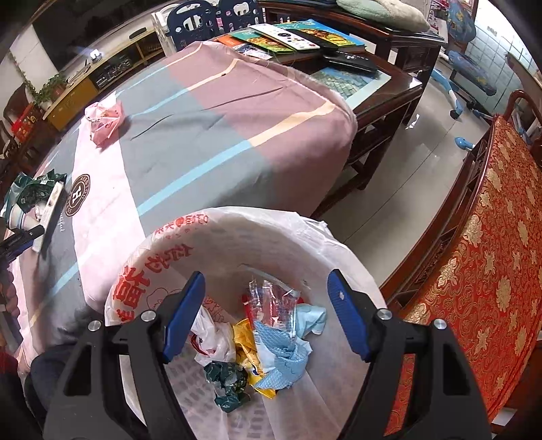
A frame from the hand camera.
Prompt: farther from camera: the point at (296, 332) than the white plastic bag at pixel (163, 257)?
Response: yes

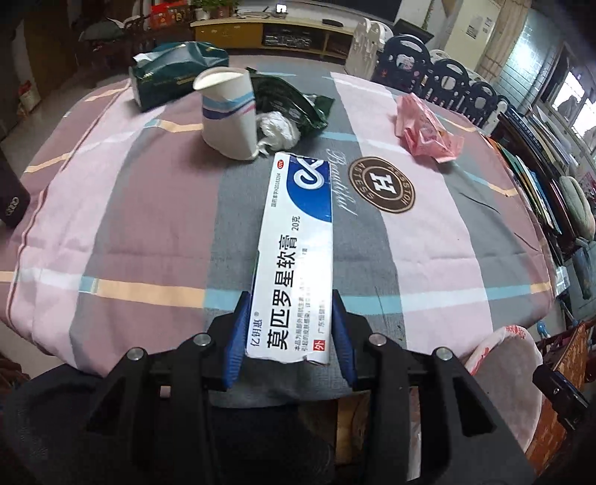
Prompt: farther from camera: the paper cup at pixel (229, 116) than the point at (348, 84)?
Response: no

